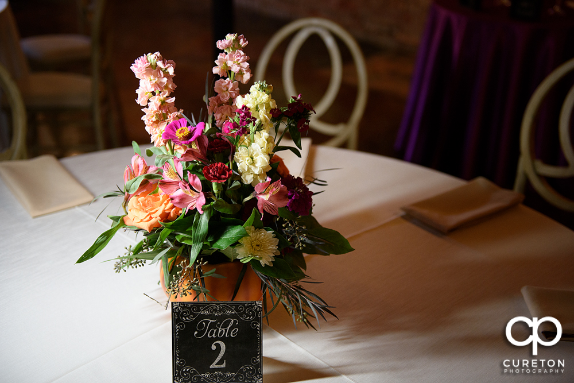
1. The gold napkin at <462, 204> vs the green leaf at <200, 231>: how much deeper into the scene is the first? Tell me briefly.
Looks like 0.5 m.
2. The chair back at <335, 74> vs the spot at <146, 175>: how much deeper into the scene is the first? Tell me briefly.
Looks like 1.0 m.
3. The spot at <413, 150> vs the spot at <231, 190>: how much deeper into the scene is the first? Tell me briefly.
Looks like 2.0 m.
4. Q: distance between the green leaf at <200, 231> and the chair back at <335, 74>? Tell me briefly.
I'd say 1.2 m.
5. Estimate the camera's range to the flower arrangement. Tell me briefly.
It's 1.2 m away.
6. Please tell me the depth of the spot at <541, 314> as seen from the camera. Tell me briefly.
About 1.3 m.
